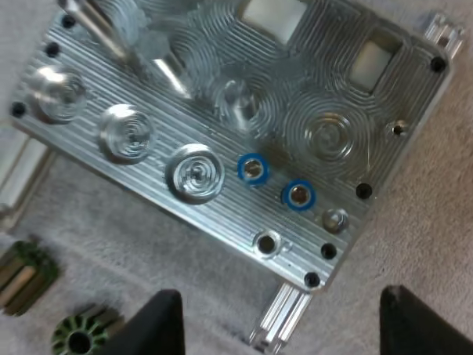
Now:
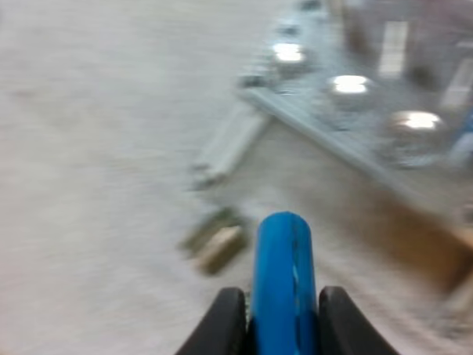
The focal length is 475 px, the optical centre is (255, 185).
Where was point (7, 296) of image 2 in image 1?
out of view
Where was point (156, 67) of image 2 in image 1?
out of view
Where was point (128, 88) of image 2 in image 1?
out of view
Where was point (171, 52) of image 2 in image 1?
out of view
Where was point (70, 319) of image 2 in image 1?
out of view
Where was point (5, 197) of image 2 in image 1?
out of view
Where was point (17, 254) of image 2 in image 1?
out of view
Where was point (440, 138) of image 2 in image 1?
[228, 173]
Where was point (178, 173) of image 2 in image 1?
out of view
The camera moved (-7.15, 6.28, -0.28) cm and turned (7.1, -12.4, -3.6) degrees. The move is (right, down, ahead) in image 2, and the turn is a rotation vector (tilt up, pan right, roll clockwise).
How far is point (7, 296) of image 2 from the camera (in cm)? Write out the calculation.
Same point in image 1: out of view, so can't triangulate
Depth ≈ 42.0 cm
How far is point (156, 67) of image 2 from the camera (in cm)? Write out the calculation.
Same point in image 1: out of view, so can't triangulate
Depth ≈ 42.8 cm
